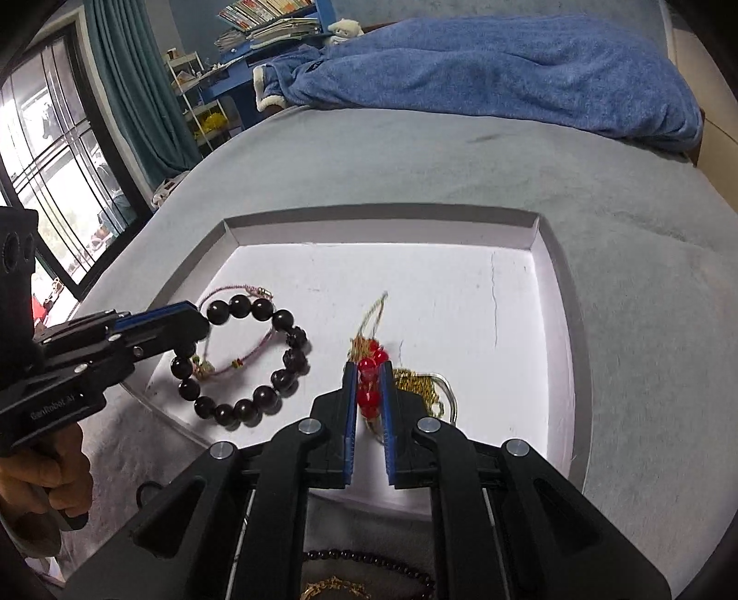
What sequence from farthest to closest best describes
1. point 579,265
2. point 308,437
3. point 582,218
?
point 582,218, point 579,265, point 308,437

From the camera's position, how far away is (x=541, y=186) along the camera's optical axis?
261 millimetres

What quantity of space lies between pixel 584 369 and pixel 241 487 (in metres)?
0.14

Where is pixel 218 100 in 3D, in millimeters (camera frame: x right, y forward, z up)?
(-1102, 1507, 1514)

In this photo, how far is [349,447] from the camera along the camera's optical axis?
0.07m

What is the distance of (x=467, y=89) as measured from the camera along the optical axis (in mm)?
538

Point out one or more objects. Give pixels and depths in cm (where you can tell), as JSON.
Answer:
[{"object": "dark small-bead strand", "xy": [369, 561]}, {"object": "shallow white rectangular tray", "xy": [544, 296], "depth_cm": 15.7}, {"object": "bed", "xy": [623, 194]}, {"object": "black round-bead bracelet", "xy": [240, 360]}, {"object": "metal ring", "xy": [451, 398]}, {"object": "blue fleece blanket", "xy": [508, 74]}]

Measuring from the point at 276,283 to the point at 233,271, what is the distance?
0.06 m

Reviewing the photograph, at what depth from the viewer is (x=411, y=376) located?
148 millimetres

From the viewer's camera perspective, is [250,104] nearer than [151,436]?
No

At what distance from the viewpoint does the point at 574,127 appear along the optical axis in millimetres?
435

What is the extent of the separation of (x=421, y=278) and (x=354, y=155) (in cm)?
30.3

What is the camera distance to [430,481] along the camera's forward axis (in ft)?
0.21

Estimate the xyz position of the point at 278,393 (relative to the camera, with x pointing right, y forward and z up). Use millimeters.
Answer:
(-53, 160, -55)

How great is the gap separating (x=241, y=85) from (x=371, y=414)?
5.430 feet

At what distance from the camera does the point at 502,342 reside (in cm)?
15.1

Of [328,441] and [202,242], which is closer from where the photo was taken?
[328,441]

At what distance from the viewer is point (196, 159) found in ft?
5.22
